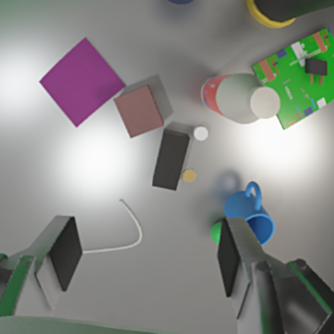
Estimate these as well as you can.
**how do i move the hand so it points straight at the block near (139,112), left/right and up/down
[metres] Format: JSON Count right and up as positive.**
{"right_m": -0.033, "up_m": 0.027}

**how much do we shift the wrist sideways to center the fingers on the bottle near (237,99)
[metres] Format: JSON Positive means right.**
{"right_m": 0.078}

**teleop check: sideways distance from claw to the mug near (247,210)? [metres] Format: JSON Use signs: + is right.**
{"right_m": 0.139}

